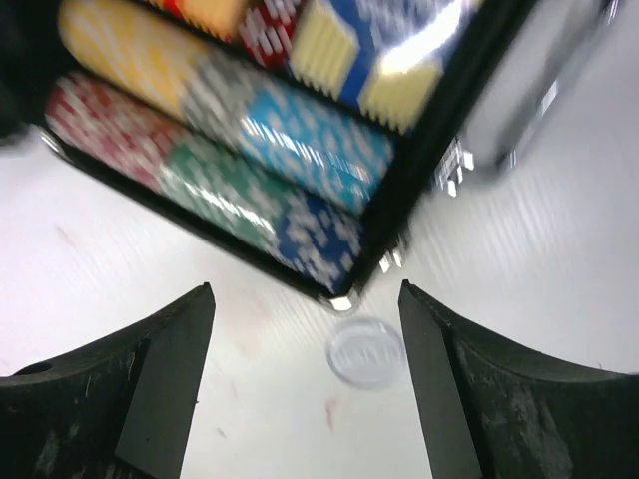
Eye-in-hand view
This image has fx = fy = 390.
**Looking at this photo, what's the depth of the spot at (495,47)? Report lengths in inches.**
6.3 in

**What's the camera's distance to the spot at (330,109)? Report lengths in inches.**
7.4 in

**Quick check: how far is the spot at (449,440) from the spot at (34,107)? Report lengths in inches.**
10.1 in

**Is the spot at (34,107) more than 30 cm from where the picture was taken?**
no

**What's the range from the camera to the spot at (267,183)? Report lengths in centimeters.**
20.2 cm

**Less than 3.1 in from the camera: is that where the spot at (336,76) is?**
no

